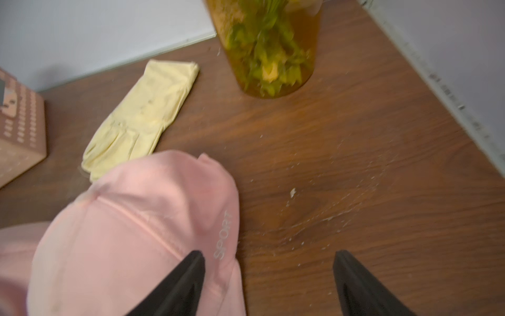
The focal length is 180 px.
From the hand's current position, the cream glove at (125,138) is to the left.
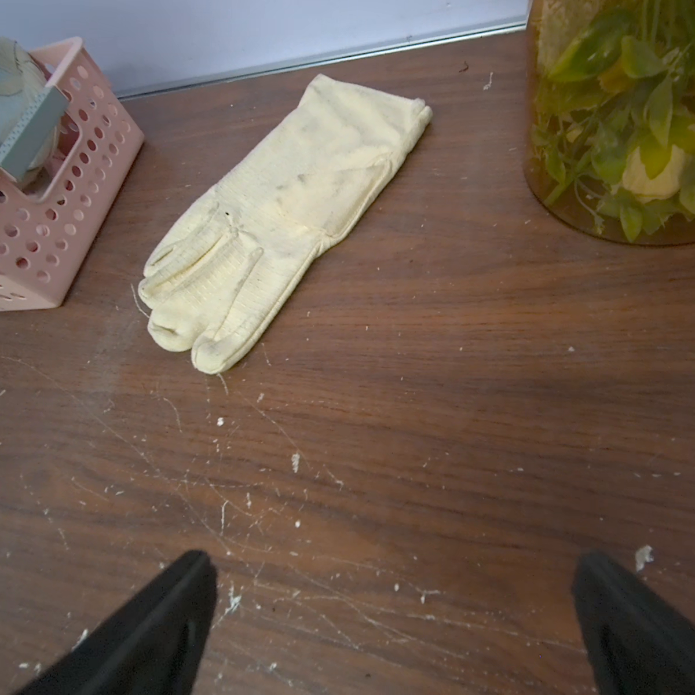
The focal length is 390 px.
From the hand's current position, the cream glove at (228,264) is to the left.
